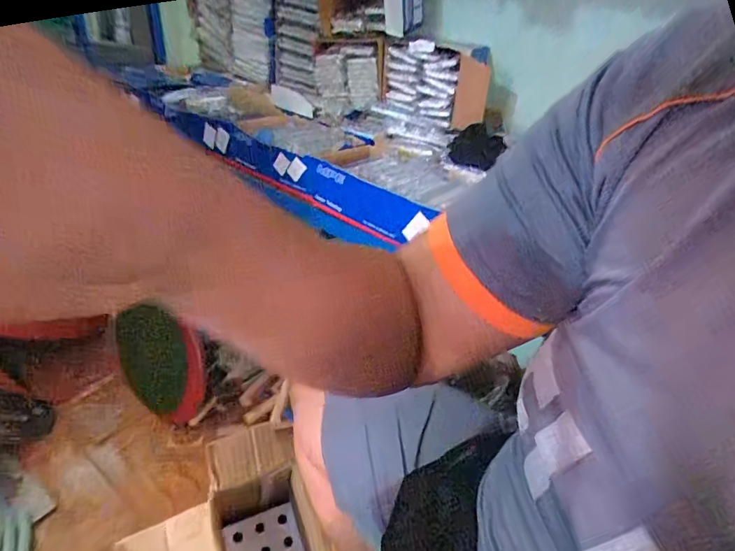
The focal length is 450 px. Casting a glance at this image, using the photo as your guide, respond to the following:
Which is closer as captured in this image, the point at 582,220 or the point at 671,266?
the point at 671,266

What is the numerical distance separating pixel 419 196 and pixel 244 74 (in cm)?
69.6

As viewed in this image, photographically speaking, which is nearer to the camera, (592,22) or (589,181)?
(589,181)

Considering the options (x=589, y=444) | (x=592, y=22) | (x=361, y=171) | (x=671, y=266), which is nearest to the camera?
(x=671, y=266)

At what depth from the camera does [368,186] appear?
66.7 centimetres

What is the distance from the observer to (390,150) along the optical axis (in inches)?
31.95

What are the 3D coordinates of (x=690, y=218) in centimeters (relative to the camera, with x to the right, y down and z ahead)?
(14.1, -2.5, 19.5)

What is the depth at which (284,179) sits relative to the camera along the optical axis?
2.516 ft

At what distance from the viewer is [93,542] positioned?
3.105 feet

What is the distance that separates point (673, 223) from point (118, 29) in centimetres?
143.9

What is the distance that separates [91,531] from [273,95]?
1018mm

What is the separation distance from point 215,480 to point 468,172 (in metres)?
0.598

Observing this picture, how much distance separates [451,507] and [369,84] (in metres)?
0.879

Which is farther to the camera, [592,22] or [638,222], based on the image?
[592,22]

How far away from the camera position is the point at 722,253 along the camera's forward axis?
0.185m

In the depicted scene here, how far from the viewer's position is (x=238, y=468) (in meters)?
0.286

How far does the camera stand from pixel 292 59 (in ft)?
3.264

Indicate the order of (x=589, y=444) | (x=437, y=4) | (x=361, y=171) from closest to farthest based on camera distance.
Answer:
(x=589, y=444)
(x=361, y=171)
(x=437, y=4)

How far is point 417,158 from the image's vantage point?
0.774 meters

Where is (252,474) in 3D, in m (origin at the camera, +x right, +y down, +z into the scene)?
(-0.074, 0.129, 0.290)

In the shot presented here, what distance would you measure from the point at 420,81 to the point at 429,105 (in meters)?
0.050

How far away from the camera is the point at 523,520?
0.290 m

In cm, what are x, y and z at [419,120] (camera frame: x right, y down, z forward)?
(10.4, -30.6, 88.5)
